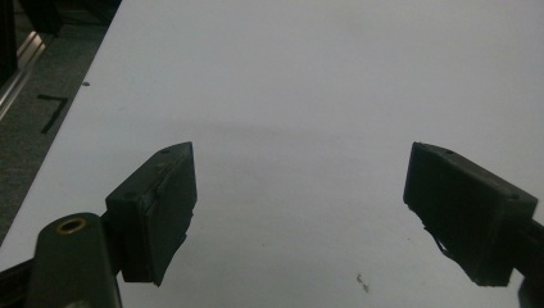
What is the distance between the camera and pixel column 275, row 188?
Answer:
15 cm
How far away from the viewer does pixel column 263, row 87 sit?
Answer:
19 cm
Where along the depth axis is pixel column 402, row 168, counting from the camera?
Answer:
17 cm
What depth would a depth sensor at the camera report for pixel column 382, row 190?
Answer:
16 cm
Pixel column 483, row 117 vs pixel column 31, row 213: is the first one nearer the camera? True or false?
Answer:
false
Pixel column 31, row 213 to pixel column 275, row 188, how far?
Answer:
11 cm
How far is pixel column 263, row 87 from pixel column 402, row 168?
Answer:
11 cm
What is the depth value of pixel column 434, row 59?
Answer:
26 cm
